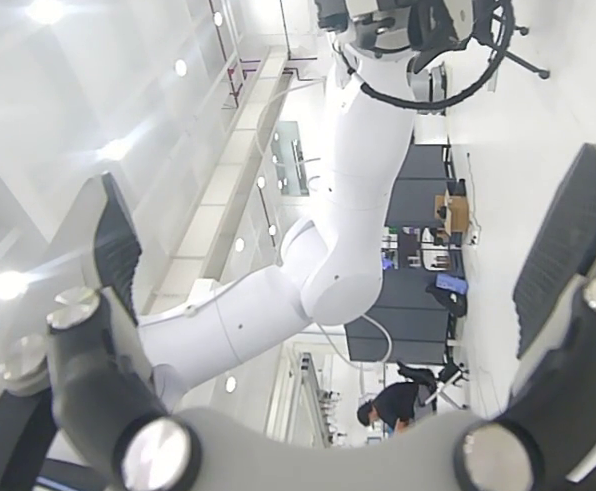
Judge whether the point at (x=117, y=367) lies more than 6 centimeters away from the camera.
yes
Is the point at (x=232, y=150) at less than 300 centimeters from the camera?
no
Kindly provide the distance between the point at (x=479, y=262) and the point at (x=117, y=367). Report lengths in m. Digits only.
4.277
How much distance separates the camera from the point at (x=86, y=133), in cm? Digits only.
484.7
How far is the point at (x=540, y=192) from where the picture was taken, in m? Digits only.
2.485
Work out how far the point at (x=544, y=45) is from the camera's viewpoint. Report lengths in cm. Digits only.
224.3
